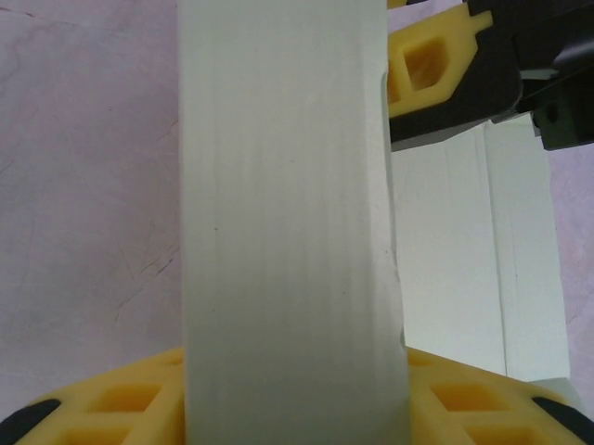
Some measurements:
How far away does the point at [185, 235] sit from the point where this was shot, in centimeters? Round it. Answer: In this image, the depth of the point at [185, 235] is roughly 6 cm.
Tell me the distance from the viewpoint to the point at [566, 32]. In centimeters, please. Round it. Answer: The distance from the camera to the point at [566, 32] is 7 cm.
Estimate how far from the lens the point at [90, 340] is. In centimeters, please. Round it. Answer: The z-distance from the camera to the point at [90, 340] is 13 cm.
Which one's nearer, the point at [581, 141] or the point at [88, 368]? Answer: Looking at the point at [581, 141] and the point at [88, 368], the camera sits closer to the point at [581, 141].
